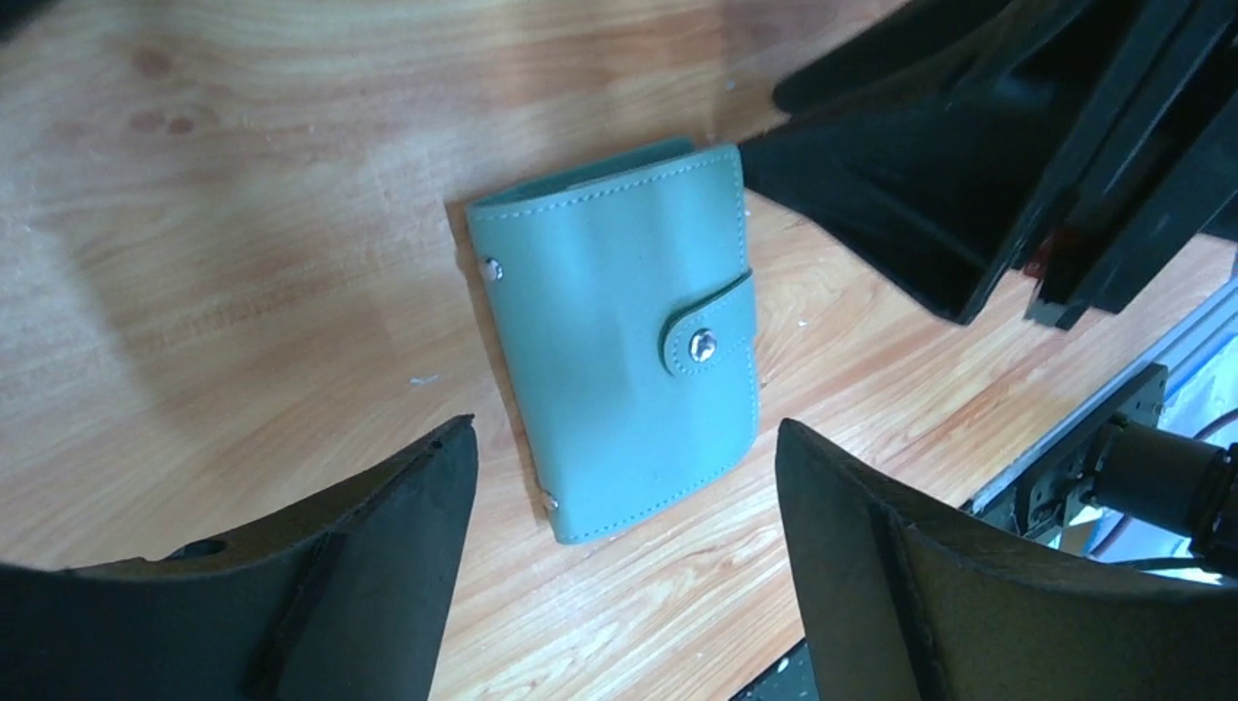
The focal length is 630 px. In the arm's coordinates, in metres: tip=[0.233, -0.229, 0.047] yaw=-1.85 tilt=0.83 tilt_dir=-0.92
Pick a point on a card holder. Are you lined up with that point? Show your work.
Card holder: pixel (612, 240)
Going straight down, the gripper lands at: (567, 397)
Offset right in the picture ≈ 0.011 m
Offset up in the picture ≈ 0.043 m
Picture right, in the arm's axes = (cos(yaw), sin(yaw)) = (cos(-1.85), sin(-1.85)) = (-0.276, -0.961)
Picture up, in the arm's axes = (-sin(yaw), cos(yaw)) = (0.961, -0.276)
Move = offset right × picture right + offset up × picture up = 0.011 × (-0.276, -0.961) + 0.043 × (0.961, -0.276) = (0.038, -0.022) m
Target = tip + move = (0.233, -0.229) + (0.038, -0.022) = (0.271, -0.251) m
Distance to move = √(0.038² + (-0.022)²) = 0.044 m
Lined up (within 0.02 m)? 0.044 ≥ 0.02, so no
